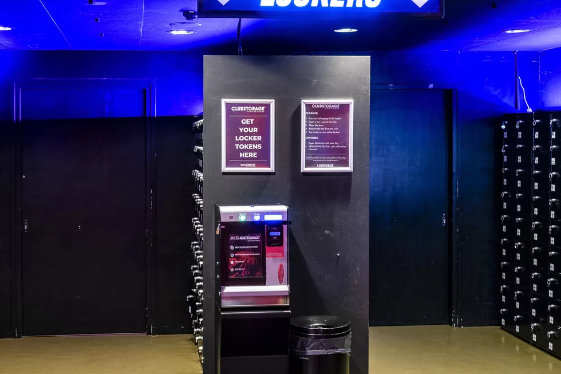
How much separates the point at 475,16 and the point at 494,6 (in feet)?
1.88

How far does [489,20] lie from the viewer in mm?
7198

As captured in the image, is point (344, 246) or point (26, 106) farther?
point (26, 106)

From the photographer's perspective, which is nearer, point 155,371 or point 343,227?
point 343,227

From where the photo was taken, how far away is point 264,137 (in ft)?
20.4

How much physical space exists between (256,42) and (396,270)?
2677mm

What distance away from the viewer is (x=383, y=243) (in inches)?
387

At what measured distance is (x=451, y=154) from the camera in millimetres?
9849

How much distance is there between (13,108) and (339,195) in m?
4.51

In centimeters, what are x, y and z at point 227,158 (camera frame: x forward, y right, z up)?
(623, -32, 17)

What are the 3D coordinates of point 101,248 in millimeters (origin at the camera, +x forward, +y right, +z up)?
(9642, -1688, -587)

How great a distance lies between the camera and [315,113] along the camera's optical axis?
6220mm

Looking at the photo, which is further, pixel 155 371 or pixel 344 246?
pixel 155 371

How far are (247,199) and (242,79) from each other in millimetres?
736

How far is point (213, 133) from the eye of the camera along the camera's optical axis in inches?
245

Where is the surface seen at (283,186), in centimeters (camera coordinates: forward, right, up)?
(628, 2, 0)

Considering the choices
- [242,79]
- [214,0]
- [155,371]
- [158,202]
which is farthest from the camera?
[158,202]

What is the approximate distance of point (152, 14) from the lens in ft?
23.2

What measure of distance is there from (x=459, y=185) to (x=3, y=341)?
458 centimetres

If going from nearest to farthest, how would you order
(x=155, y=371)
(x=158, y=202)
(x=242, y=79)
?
(x=242, y=79) → (x=155, y=371) → (x=158, y=202)

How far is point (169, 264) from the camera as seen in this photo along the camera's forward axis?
31.5 ft

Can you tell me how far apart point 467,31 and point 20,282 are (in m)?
4.77

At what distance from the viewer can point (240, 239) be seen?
583cm
